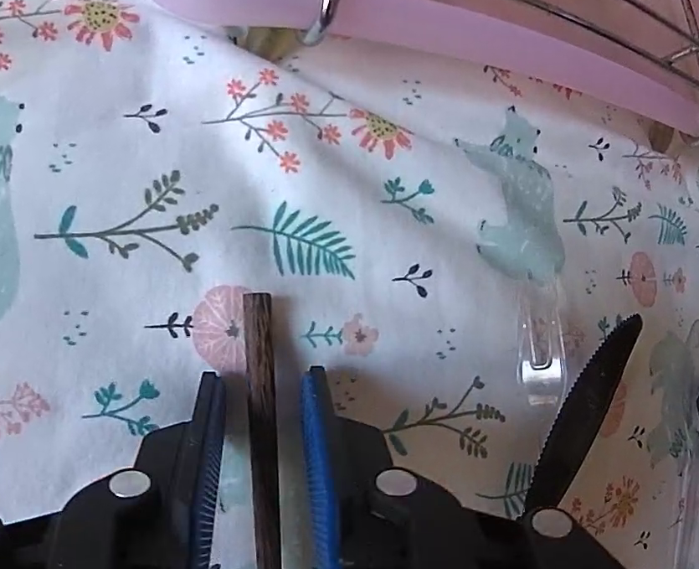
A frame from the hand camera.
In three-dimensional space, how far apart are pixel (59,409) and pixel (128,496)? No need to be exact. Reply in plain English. My estimate is 2 inches.
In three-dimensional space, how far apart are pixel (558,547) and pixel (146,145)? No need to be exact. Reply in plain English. My estimate is 5 inches.
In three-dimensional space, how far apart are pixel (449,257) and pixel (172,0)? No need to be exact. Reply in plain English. My estimate is 4 inches.
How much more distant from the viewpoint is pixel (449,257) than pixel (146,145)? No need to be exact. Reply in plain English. 1 inch more distance.
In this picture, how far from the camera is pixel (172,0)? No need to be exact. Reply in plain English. It's 4 inches away.
